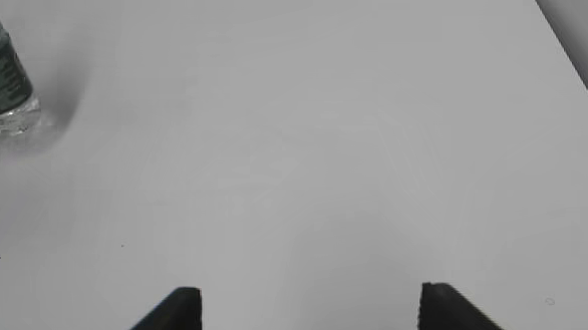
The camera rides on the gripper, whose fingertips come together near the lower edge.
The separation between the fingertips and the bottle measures 18 inches.
